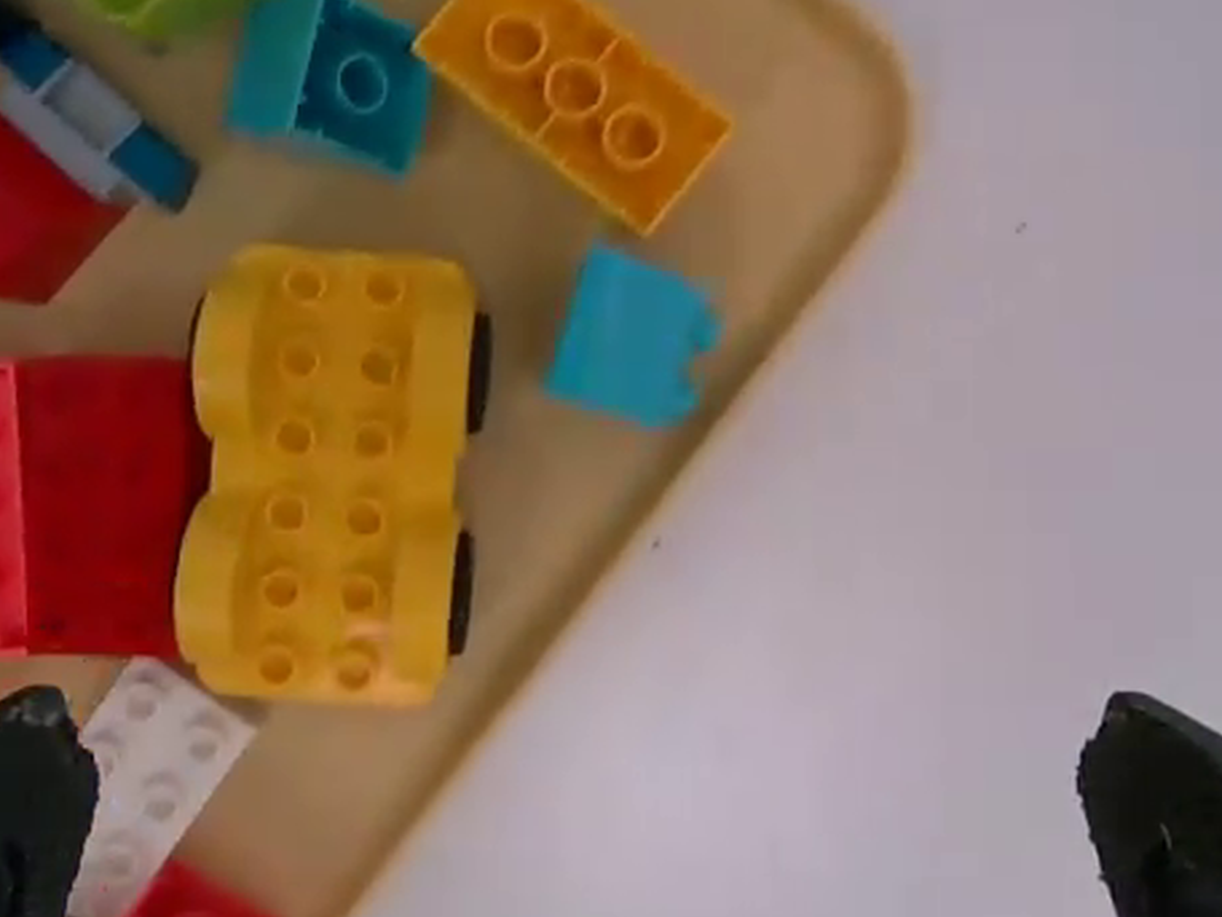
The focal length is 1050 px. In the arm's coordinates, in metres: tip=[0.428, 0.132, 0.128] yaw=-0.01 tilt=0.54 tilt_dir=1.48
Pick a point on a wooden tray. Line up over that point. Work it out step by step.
Wooden tray: pixel (829, 162)
Going straight down, the gripper lands at: (551, 571)
Error right in the picture ≈ 0.066 m
Error up in the picture ≈ 0.096 m
Picture right, in the arm's axes = (cos(yaw), sin(yaw)) = (cos(-0.01), sin(-0.01)) = (1.000, -0.010)
Picture up, in the arm's axes = (-sin(yaw), cos(yaw)) = (0.010, 1.000)
Move = error right * picture right + error up * picture up = 0.066 * (1.000, -0.010) + 0.096 * (0.010, 1.000) = (0.067, 0.095) m
Goal = tip + move = (0.428, 0.132) + (0.067, 0.095) = (0.495, 0.227) m
Distance to move = sqrt(0.067^2 + 0.095^2) = 0.116 m
Lined up before the move (within 0.02 m)? 0.116 >= 0.02, so no
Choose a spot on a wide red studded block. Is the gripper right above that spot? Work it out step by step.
Wide red studded block: pixel (36, 502)
Going straight down, the gripper lands at: (551, 571)
Error right in the picture ≈ -0.111 m
Error up in the picture ≈ 0.018 m
Picture right, in the arm's axes = (cos(yaw), sin(yaw)) = (cos(-0.01), sin(-0.01)) = (1.000, -0.010)
Picture up, in the arm's axes = (-sin(yaw), cos(yaw)) = (0.010, 1.000)
Move = error right * picture right + error up * picture up = -0.111 * (1.000, -0.010) + 0.018 * (0.010, 1.000) = (-0.111, 0.019) m
Goal = tip + move = (0.428, 0.132) + (-0.111, 0.019) = (0.317, 0.151) m
Distance to move = sqrt((-0.111)^2 + 0.019^2) = 0.113 m
Lined up (within 0.02 m)? 0.113 >= 0.02, so no
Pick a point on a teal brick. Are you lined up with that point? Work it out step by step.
Teal brick: pixel (333, 81)
Going straight down, the gripper lands at: (551, 571)
Error right in the picture ≈ -0.046 m
Error up in the picture ≈ 0.106 m
Picture right, in the arm's axes = (cos(yaw), sin(yaw)) = (cos(-0.01), sin(-0.01)) = (1.000, -0.010)
Picture up, in the arm's axes = (-sin(yaw), cos(yaw)) = (0.010, 1.000)
Move = error right * picture right + error up * picture up = -0.046 * (1.000, -0.010) + 0.106 * (0.010, 1.000) = (-0.045, 0.106) m
Goal = tip + move = (0.428, 0.132) + (-0.045, 0.106) = (0.383, 0.238) m
Distance to move = sqrt((-0.045)^2 + 0.106^2) = 0.115 m
Lined up (within 0.02 m)? 0.115 >= 0.02, so no
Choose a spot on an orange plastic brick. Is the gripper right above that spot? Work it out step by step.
Orange plastic brick: pixel (574, 84)
Going straight down, the gripper lands at: (551, 571)
Error right in the picture ≈ 0.005 m
Error up in the picture ≈ 0.107 m
Picture right, in the arm's axes = (cos(yaw), sin(yaw)) = (cos(-0.01), sin(-0.01)) = (1.000, -0.010)
Picture up, in the arm's axes = (-sin(yaw), cos(yaw)) = (0.010, 1.000)
Move = error right * picture right + error up * picture up = 0.005 * (1.000, -0.010) + 0.107 * (0.010, 1.000) = (0.006, 0.107) m
Goal = tip + move = (0.428, 0.132) + (0.006, 0.107) = (0.434, 0.239) m
Distance to move = sqrt(0.006^2 + 0.107^2) = 0.107 m
Lined up (within 0.02 m)? 0.107 >= 0.02, so no
